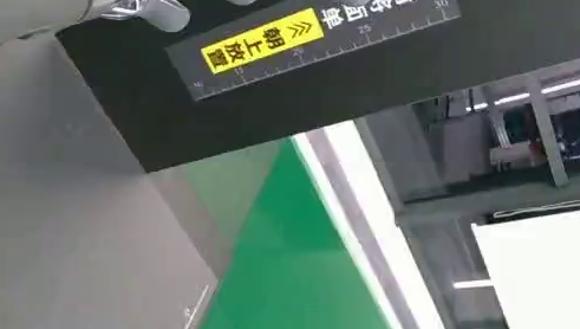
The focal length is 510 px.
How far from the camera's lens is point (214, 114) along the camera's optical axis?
407mm

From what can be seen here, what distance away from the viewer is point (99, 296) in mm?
396

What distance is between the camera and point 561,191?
9.238 feet

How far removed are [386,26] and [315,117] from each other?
0.089 meters

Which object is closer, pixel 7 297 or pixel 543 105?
pixel 7 297

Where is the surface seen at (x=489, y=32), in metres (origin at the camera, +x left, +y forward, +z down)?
(-0.122, 0.314, -0.081)

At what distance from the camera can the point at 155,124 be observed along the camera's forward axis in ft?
1.415

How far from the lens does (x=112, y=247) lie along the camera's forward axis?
418mm

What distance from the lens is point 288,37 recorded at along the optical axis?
0.349 m

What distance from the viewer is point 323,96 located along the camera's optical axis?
0.370 meters

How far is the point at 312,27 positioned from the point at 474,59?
10.6 centimetres

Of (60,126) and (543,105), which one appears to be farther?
(543,105)

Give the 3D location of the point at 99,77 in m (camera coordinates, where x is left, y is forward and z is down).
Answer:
(0.164, 0.419, -0.075)

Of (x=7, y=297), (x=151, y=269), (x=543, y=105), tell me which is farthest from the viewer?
(x=543, y=105)

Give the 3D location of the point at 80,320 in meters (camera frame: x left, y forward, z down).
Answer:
(0.157, 0.375, 0.116)

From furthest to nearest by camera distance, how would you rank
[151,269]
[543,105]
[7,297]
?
1. [543,105]
2. [151,269]
3. [7,297]

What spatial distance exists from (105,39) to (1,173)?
0.132 meters

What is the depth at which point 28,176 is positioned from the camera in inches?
14.12

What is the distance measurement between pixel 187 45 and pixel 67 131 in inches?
4.84

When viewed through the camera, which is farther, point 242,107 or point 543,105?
point 543,105

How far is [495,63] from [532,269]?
9.592ft

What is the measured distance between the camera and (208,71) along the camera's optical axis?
384 mm

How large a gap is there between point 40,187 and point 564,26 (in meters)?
0.365
